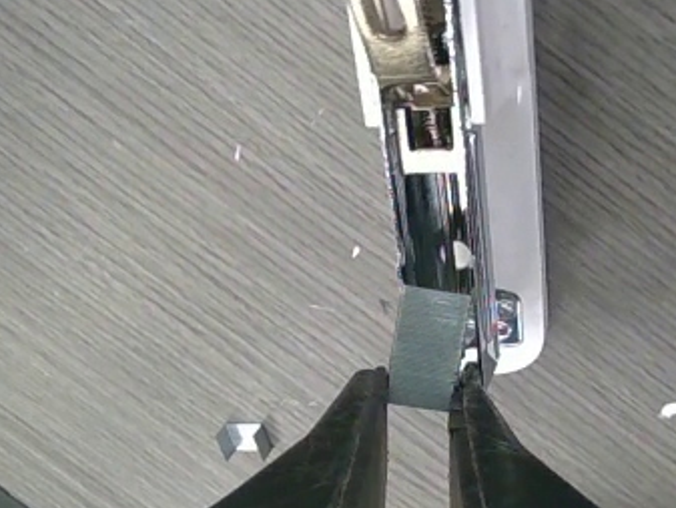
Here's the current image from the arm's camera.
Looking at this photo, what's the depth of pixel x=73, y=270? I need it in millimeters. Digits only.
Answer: 222
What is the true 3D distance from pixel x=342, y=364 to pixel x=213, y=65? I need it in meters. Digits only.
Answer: 0.077
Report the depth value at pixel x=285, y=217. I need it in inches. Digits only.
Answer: 7.3
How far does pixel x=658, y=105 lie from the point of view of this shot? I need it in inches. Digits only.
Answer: 5.6
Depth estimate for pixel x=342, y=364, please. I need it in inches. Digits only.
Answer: 7.9
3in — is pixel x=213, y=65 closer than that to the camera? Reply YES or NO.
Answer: NO
